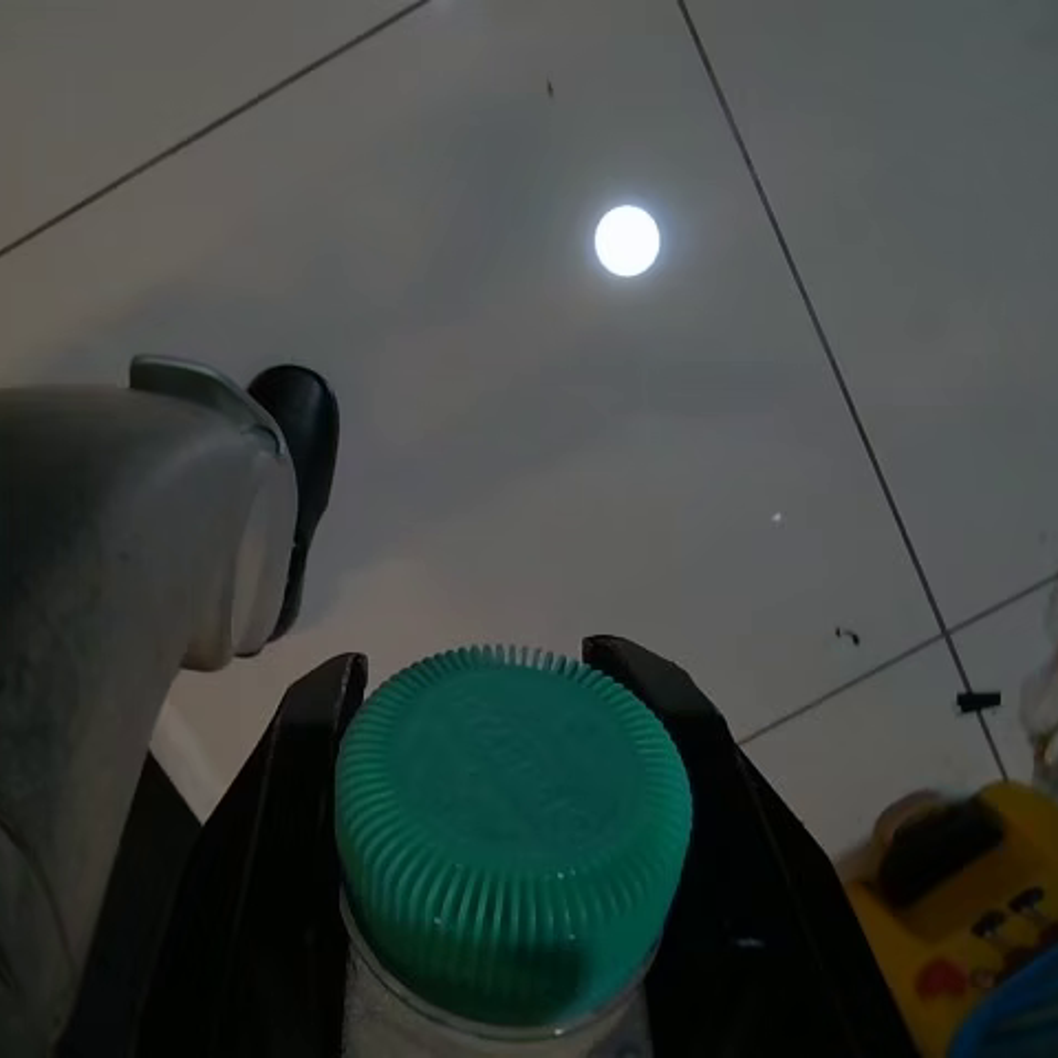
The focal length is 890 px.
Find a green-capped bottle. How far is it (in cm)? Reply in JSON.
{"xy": [510, 829], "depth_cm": 6.4}
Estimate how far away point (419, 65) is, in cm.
57.3
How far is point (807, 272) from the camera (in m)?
0.611
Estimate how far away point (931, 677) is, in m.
0.668
